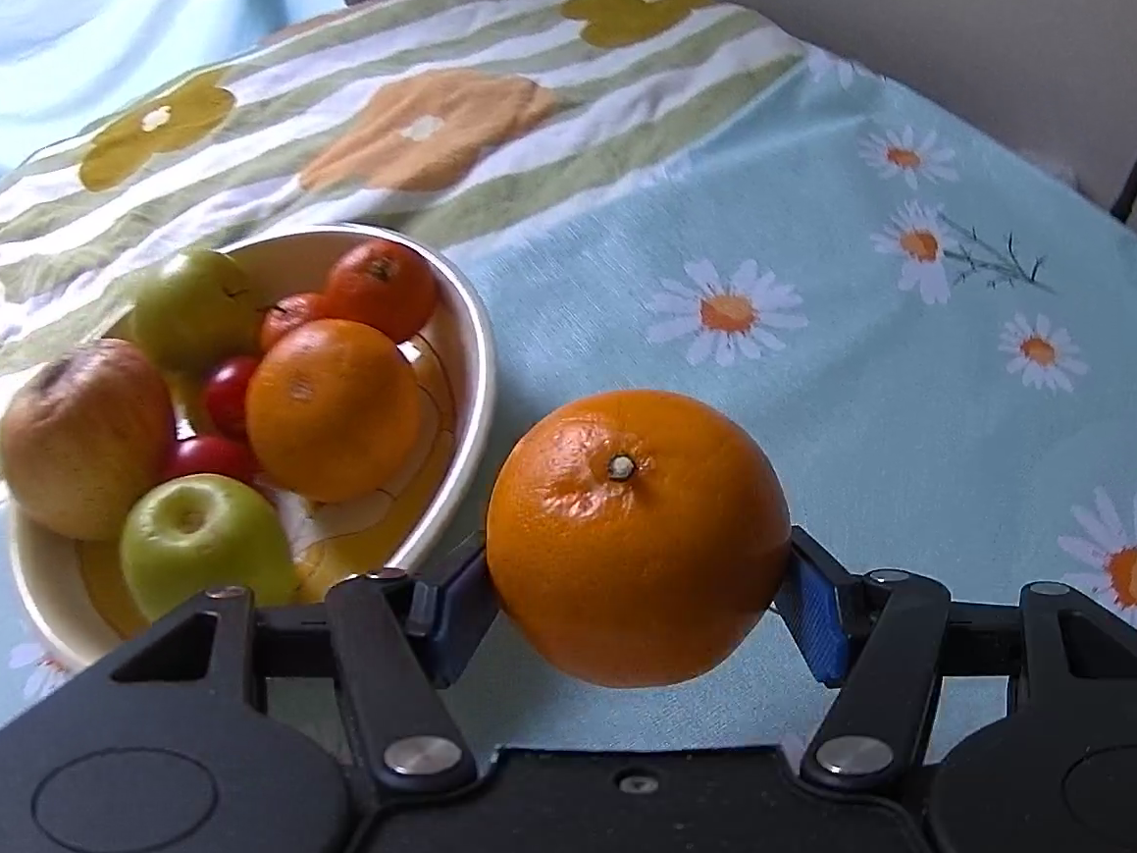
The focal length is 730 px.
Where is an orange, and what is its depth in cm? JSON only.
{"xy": [637, 515], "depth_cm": 11.7}
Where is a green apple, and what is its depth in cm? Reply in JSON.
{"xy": [195, 533], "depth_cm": 16.8}
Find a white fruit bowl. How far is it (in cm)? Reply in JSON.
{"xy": [80, 609], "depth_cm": 18.6}
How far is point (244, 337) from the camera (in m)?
0.258
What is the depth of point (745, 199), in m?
0.334
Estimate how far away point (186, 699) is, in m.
0.063
